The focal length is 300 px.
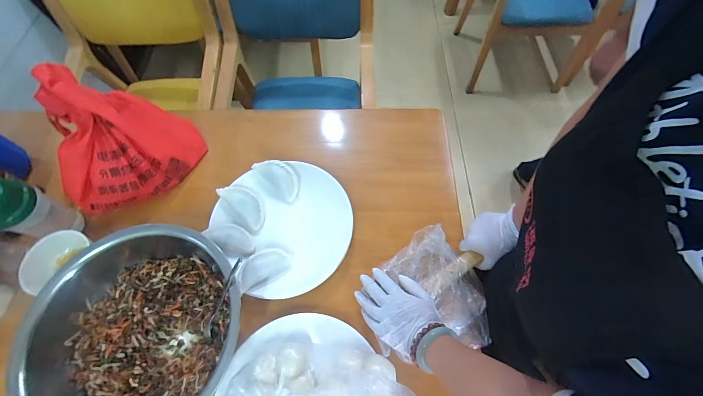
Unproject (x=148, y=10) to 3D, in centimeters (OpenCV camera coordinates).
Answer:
(-72.5, -67.0, 105.6)

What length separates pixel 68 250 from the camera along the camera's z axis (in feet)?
1.927

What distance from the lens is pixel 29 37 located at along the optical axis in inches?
46.54

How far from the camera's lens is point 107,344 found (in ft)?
1.483

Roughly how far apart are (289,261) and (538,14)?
172.4cm

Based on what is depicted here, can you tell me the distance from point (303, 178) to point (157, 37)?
38.31 inches

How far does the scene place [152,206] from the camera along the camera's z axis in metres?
0.645

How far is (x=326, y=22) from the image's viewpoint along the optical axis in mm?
1141

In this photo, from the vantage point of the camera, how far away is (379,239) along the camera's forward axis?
0.637m

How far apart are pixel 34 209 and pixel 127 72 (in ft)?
4.561

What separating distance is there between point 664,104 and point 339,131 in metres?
0.609

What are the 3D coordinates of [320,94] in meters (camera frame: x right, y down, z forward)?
(-0.126, -0.425, 1.213)

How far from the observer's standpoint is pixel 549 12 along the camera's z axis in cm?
146.7

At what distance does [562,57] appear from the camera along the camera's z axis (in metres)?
1.662

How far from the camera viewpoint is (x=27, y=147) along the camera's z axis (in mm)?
747

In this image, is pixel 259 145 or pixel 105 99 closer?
pixel 105 99

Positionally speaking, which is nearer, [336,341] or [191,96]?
[336,341]

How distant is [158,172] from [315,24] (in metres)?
0.853

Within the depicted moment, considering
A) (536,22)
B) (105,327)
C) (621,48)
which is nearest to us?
(105,327)

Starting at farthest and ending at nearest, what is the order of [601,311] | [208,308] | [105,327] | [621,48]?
[621,48] → [208,308] → [105,327] → [601,311]

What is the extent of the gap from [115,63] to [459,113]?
1930 millimetres

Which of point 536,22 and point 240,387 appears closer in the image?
point 240,387

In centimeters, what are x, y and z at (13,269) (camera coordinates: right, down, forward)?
(-67.4, 14.3, 58.9)
